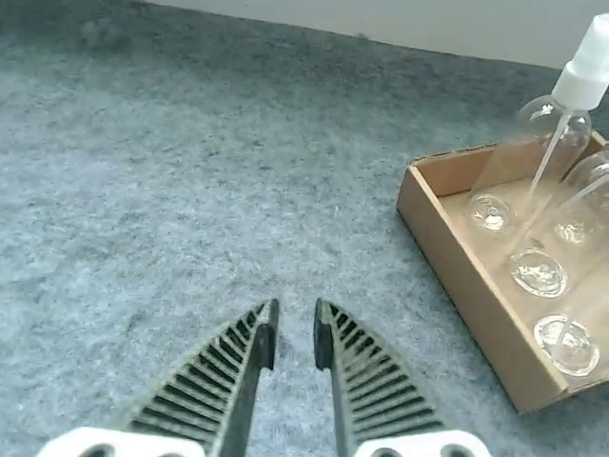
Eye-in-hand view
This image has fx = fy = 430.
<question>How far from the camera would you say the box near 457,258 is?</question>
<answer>About 9.7 inches from the camera.</answer>
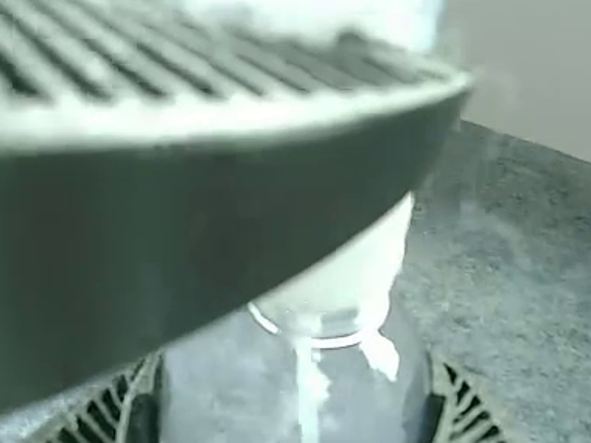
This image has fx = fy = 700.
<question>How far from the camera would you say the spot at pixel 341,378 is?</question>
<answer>About 3.9 inches from the camera.</answer>
